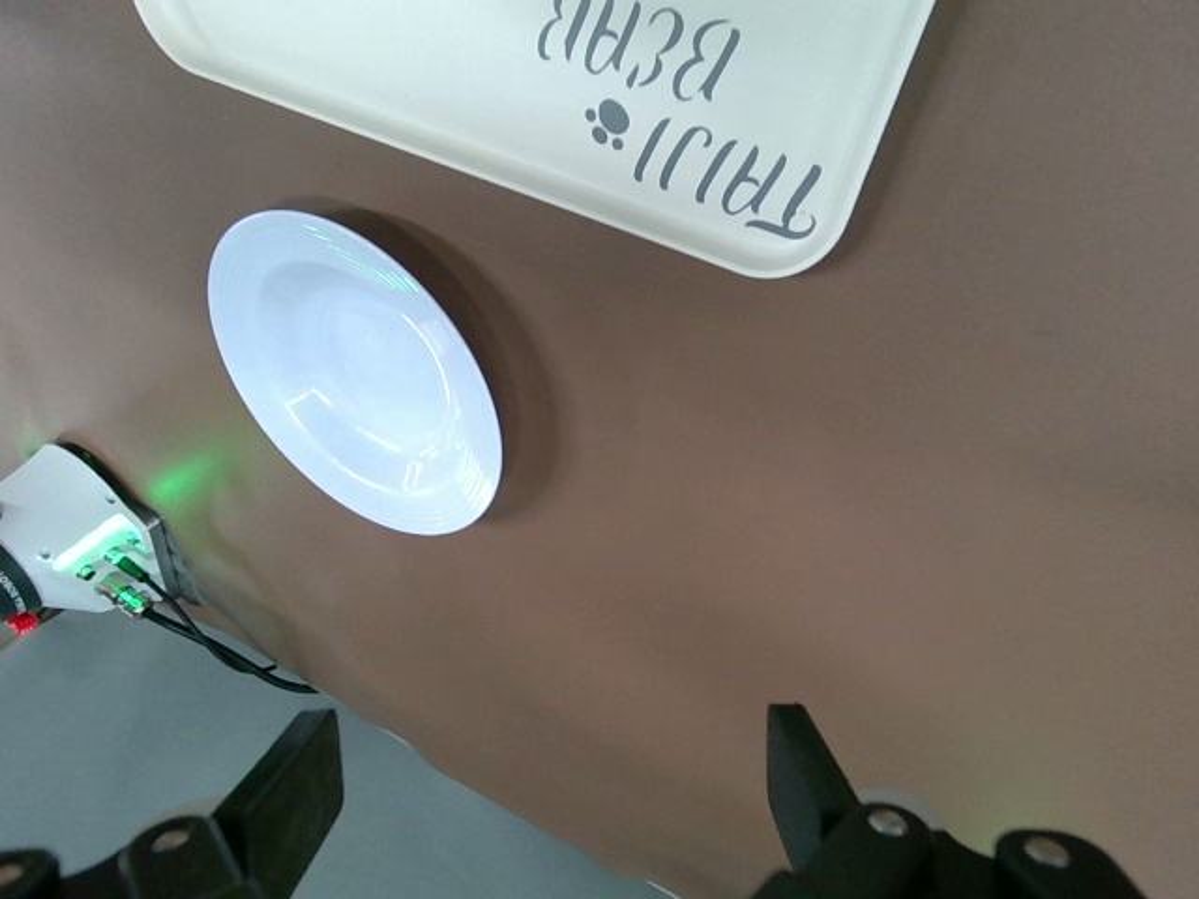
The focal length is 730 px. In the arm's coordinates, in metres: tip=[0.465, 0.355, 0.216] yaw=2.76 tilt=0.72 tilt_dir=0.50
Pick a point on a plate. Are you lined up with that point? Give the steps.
Plate: at (358, 375)
Spot straight below the gripper: (812, 323)
Error right in the picture ≈ -0.275 m
Error up in the picture ≈ -0.095 m
Picture right, in the arm's axes = (cos(yaw), sin(yaw)) = (cos(2.76), sin(2.76)) = (-0.928, 0.372)
Picture up, in the arm's axes = (-sin(yaw), cos(yaw)) = (-0.372, -0.928)
Move = error right * picture right + error up * picture up = -0.275 * (-0.928, 0.372) + (-0.095) * (-0.372, -0.928) = (0.291, -0.014) m
Goal = tip + move = (0.465, 0.355) + (0.291, -0.014) = (0.756, 0.341) m
Distance to move = sqrt(0.291^2 + (-0.014)^2) = 0.291 m
Lined up (within 0.02 m)? 0.291 >= 0.02, so no
